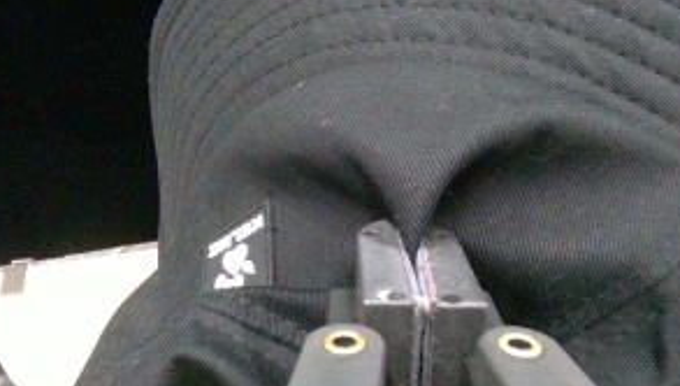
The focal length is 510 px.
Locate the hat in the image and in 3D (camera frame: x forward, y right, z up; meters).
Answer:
(511, 119), at (0.098, 0.033, 0.014)

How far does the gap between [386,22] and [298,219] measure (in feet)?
0.198

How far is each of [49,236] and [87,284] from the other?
0.706 meters

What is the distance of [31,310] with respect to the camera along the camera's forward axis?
0.487 meters

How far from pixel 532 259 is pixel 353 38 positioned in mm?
78

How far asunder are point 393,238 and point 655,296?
0.053 meters

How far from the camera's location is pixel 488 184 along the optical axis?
10.6cm

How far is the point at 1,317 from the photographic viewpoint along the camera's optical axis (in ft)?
1.555

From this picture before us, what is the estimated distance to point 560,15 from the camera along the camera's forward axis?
0.409ft

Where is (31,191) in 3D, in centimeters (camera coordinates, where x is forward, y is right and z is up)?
(105.2, -63.6, 0.1)

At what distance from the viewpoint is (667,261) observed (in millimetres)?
97

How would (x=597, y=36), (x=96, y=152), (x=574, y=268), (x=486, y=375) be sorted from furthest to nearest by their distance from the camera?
1. (x=96, y=152)
2. (x=597, y=36)
3. (x=574, y=268)
4. (x=486, y=375)

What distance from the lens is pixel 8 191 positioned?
102.8 centimetres

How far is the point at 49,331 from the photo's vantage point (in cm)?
47.0

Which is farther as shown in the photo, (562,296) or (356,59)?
(356,59)

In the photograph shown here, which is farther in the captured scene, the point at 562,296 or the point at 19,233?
the point at 19,233

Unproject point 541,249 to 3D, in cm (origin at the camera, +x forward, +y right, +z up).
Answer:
(9.9, 4.0, -1.1)

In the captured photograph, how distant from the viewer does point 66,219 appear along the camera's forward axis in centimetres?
112.2
